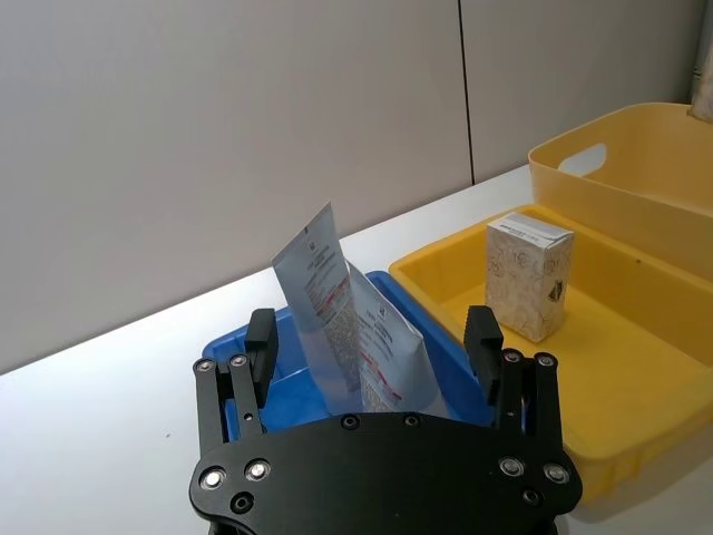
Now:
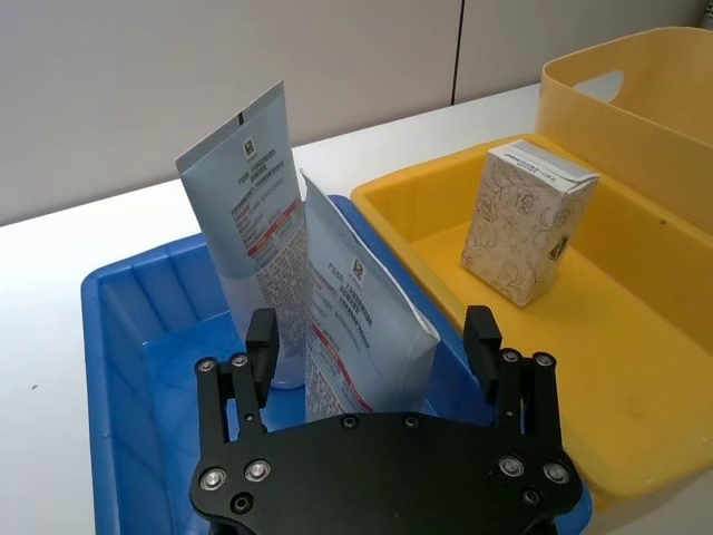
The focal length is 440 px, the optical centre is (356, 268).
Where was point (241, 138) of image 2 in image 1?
[307, 241]
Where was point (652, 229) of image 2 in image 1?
[633, 267]
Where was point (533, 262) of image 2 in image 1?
[536, 304]
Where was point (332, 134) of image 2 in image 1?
[374, 223]
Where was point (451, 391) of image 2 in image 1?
[473, 405]
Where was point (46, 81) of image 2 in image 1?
[165, 215]
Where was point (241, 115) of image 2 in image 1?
[306, 228]
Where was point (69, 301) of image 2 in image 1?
[185, 373]
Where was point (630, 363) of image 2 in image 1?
[634, 380]
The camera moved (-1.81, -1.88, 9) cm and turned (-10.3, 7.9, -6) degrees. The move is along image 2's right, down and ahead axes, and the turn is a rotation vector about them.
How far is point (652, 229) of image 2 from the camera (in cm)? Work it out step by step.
In image 1: (633, 267)
Lens distortion: small
With the camera's turn undone = (633, 267) rotated by (10.3, -7.9, 6) degrees = (560, 214)
Parallax in x = 560 − 652 = -92 px
Pixels from centre = 560 − 356 = 204 px
Depth = (focal length × move right − pixels from centre × move ahead) / parallax = (440 × (-1.81) − 204 × 9) / (-92) = (-796.4 − 1836) / (-92) = -2632.4 / (-92) = 28.6 cm
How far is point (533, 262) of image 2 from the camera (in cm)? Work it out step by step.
In image 1: (536, 304)
Lens distortion: small
With the camera's turn undone = (536, 304) rotated by (10.3, -7.9, 6) degrees = (468, 240)
Parallax in x = 468 − 533 = -65 px
Pixels from centre = 468 − 356 = 112 px
Depth = (focal length × move right − pixels from centre × move ahead) / parallax = (440 × (-1.81) − 112 × 9) / (-65) = (-796.4 − 1008) / (-65) = -1804.4 / (-65) = 27.8 cm
